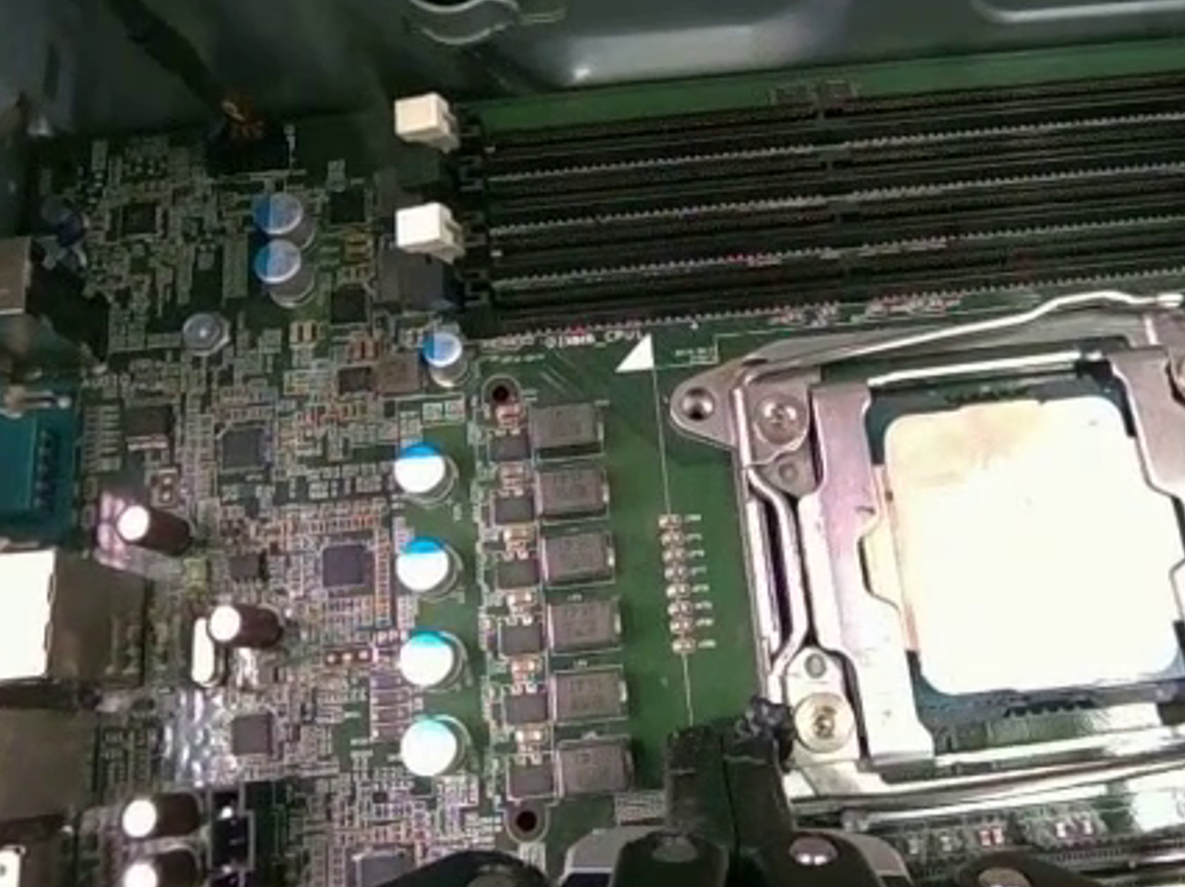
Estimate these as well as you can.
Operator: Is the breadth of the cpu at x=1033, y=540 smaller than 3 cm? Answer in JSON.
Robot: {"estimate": false}
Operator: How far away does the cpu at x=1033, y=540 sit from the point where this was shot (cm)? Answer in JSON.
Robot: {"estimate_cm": 16.9}
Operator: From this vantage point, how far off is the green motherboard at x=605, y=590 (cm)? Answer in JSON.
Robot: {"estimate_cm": 17.4}
